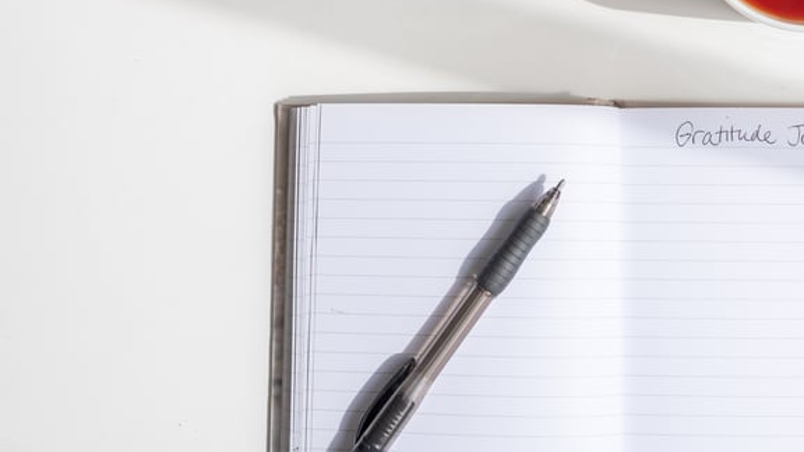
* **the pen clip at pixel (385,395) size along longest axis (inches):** 1.5
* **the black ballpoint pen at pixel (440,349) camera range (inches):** 24.2
